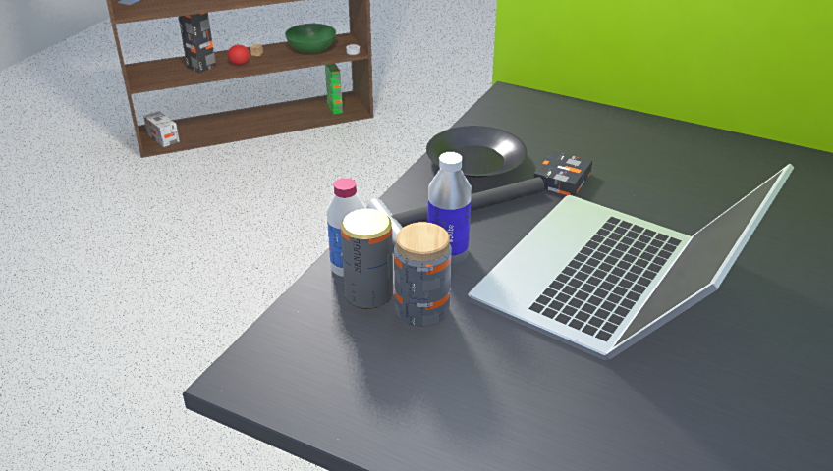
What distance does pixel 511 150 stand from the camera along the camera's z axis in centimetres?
143.3

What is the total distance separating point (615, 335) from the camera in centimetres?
105.2

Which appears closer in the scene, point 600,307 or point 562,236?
point 600,307

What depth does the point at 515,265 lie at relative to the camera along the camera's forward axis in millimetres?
1169

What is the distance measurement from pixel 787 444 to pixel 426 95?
2.650 metres

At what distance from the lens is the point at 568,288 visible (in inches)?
44.29

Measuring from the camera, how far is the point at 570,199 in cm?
130.7

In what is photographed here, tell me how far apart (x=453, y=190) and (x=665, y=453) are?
1.412 feet

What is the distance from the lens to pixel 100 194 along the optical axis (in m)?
2.802

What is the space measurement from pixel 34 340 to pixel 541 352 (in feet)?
5.476

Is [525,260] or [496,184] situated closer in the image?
[525,260]

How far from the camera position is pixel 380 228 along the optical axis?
3.447 feet

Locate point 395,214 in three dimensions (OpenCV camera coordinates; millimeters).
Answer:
(-32, -32, 1251)

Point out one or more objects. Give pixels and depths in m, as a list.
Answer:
- plate (478, 149): 1.451 m
- laptop (616, 271): 1.157 m

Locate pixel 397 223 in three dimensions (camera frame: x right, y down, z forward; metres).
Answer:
(-0.028, -0.018, 1.230)

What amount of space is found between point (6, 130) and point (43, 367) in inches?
55.26

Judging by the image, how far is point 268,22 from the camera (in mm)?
4077

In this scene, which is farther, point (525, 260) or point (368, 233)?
point (525, 260)
